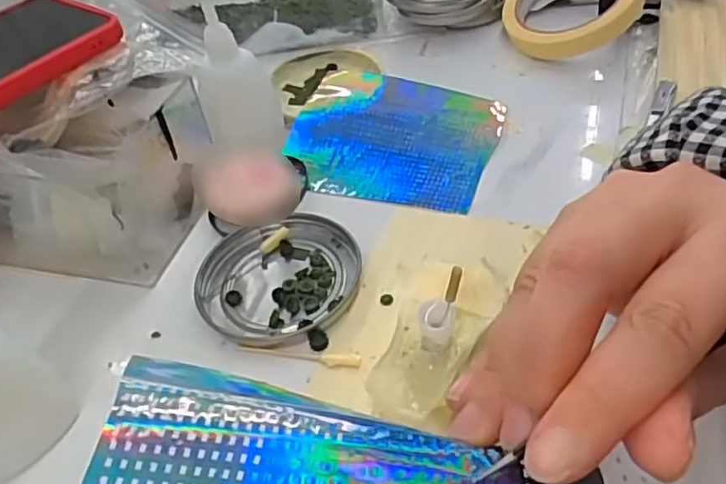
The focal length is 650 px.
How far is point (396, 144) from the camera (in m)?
0.390
